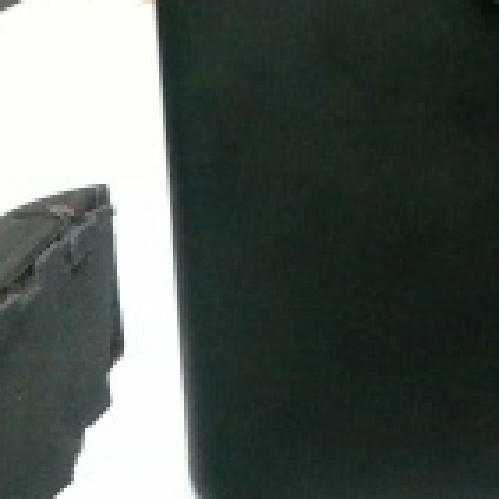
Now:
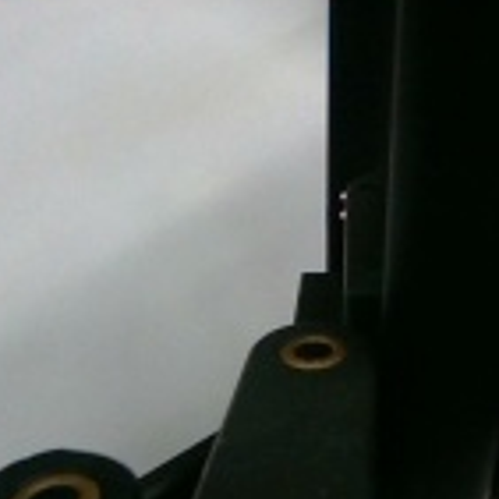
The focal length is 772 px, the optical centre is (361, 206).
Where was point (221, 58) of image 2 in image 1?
hidden
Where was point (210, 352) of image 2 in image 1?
hidden
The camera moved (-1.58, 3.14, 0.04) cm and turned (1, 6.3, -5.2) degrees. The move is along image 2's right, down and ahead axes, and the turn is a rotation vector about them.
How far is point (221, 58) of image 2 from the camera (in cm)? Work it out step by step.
In image 1: hidden, so can't triangulate
Estimated depth: about 35.3 cm
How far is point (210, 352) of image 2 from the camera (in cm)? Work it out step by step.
In image 1: hidden, so can't triangulate
Estimated depth: about 24.3 cm
